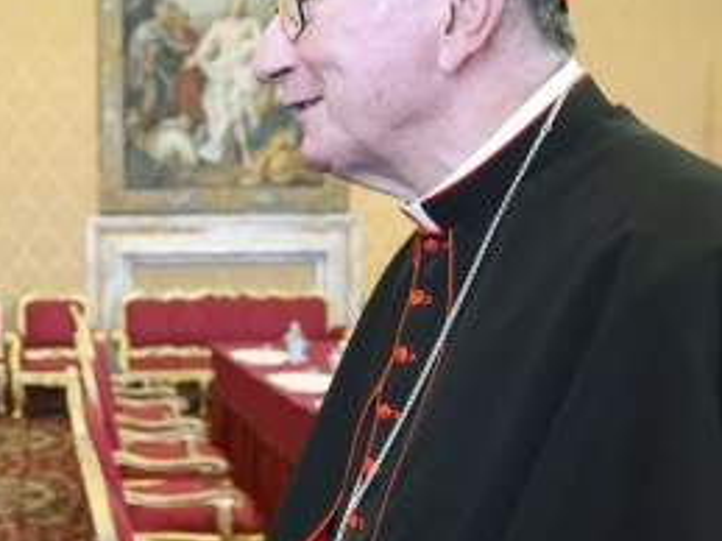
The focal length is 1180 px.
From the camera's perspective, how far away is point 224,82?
11780 mm

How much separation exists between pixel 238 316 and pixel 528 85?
32.4 feet

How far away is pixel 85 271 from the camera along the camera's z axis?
38.0 ft

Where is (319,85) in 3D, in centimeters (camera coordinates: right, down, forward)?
(-5, -21, 136)

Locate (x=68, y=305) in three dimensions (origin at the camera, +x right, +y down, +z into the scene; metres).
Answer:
(-2.80, 0.32, 11.10)

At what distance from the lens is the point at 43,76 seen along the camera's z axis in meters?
11.5

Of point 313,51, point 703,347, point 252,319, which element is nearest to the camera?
point 703,347

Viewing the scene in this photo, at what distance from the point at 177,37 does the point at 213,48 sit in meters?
0.37

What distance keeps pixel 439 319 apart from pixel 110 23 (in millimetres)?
10685

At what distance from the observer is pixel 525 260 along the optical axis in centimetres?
123

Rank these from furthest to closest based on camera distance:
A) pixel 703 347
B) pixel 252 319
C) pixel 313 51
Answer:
pixel 252 319
pixel 313 51
pixel 703 347

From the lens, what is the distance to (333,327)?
1119 cm

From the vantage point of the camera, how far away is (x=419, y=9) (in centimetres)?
130

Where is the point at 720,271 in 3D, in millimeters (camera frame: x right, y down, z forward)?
(301, 3, 1065)

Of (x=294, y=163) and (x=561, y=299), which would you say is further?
(x=294, y=163)

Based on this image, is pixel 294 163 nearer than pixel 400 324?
No

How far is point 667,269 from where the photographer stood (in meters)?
1.07

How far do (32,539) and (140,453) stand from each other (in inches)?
31.9

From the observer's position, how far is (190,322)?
1101 cm

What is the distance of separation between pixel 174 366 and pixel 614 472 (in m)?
9.79

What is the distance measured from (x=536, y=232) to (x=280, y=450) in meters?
4.27

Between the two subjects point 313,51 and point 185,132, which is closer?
point 313,51

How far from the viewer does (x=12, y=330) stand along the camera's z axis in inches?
445
